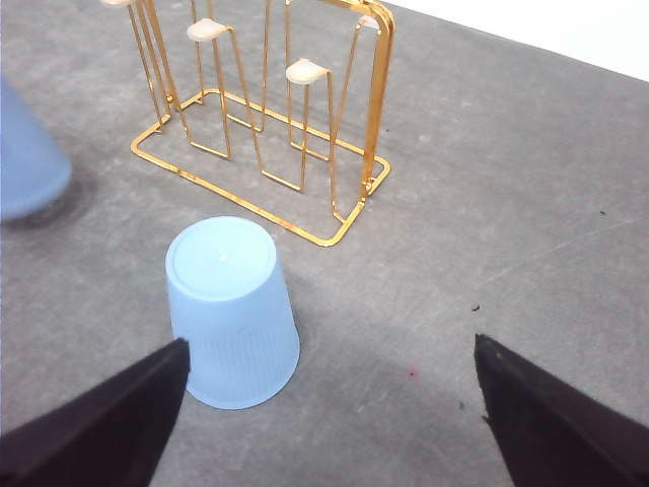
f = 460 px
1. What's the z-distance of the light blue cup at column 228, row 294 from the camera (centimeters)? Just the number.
22.7
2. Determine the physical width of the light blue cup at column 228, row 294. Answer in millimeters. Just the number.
65
